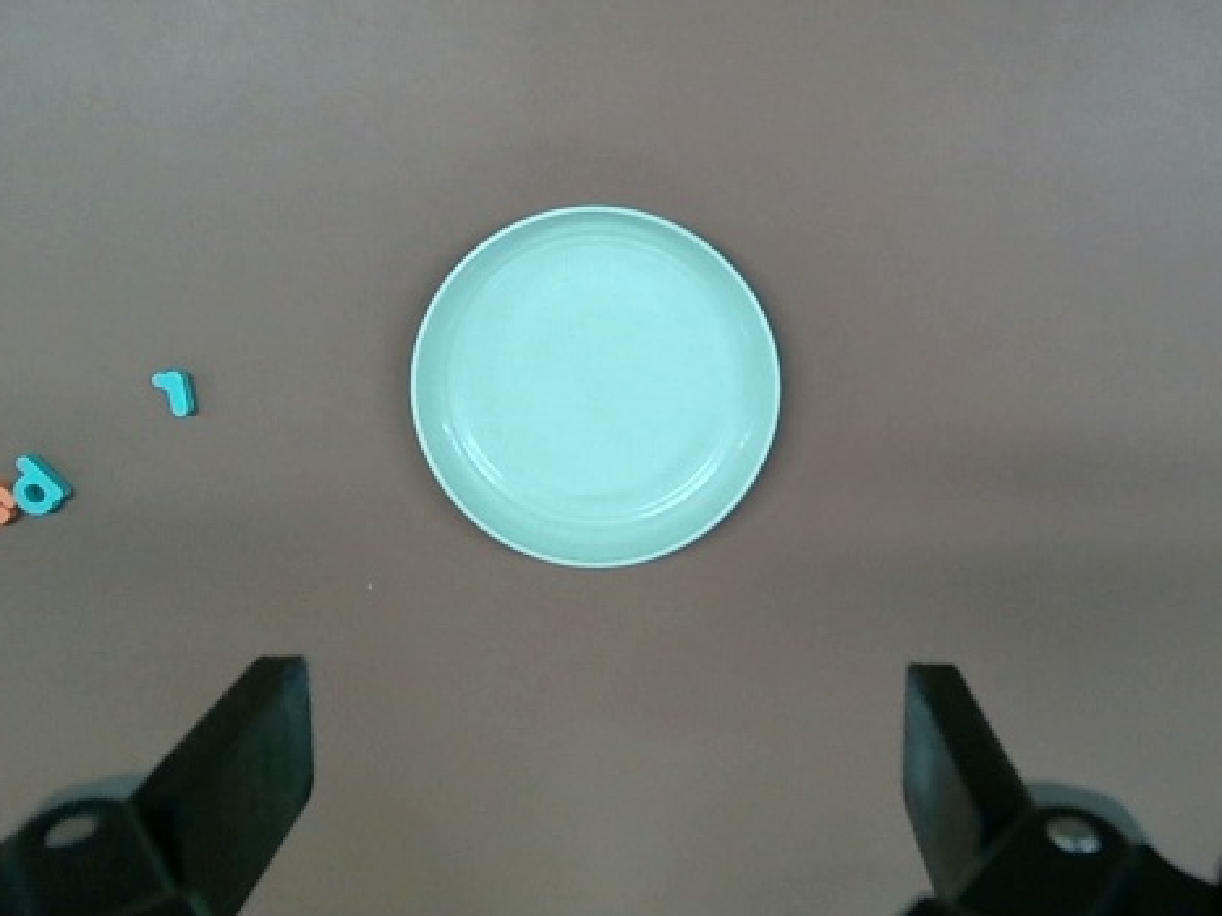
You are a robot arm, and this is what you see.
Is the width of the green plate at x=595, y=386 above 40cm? No.
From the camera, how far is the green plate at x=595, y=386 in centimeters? In this image, the depth of the green plate at x=595, y=386 is roughly 56.5cm.
